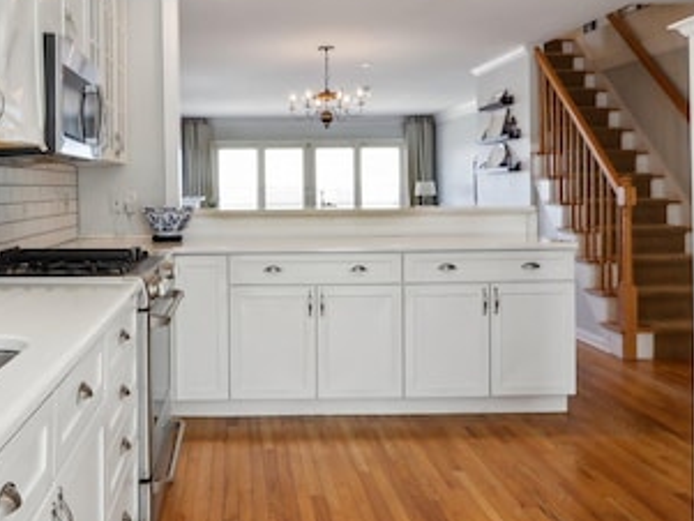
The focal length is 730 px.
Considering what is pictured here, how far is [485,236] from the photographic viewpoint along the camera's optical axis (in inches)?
170

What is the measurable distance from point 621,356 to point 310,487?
315 cm

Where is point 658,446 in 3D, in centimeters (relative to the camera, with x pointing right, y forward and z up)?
(135, 353, -80)

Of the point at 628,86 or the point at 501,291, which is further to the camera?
the point at 628,86

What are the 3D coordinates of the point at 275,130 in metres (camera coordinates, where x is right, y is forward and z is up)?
(-1.23, 12.04, 2.21)

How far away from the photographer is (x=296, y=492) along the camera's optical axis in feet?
9.27

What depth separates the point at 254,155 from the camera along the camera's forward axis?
12.1m

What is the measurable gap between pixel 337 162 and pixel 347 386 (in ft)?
29.5

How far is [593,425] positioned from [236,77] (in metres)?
5.34

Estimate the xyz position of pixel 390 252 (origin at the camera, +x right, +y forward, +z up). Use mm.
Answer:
(200, 3676, 49)

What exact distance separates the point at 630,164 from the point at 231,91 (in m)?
4.62

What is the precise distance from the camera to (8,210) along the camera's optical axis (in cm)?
284

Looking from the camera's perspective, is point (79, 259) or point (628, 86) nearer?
point (79, 259)

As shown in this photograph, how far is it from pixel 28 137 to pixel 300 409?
7.03 feet

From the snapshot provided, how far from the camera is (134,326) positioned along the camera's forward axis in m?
2.22

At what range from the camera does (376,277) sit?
370 centimetres

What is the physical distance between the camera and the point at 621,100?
21.8 ft

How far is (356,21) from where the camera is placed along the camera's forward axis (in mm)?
5276

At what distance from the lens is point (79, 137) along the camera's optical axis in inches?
100

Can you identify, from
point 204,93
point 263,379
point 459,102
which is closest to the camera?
point 263,379

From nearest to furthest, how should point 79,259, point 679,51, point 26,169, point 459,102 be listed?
point 79,259 < point 26,169 < point 679,51 < point 459,102

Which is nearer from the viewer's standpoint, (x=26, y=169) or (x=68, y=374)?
(x=68, y=374)

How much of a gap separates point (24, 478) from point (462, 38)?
5.67 meters
